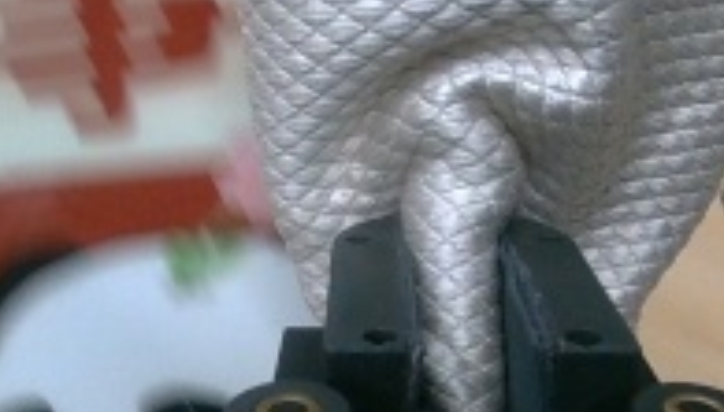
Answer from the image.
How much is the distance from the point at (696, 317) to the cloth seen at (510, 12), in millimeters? 300 mm
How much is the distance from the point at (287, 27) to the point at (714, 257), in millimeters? 338 mm
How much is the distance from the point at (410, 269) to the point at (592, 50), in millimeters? 31 mm
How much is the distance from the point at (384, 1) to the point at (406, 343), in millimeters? 37 mm
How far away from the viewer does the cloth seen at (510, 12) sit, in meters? 0.088 m
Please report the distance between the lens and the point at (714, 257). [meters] 0.378 m
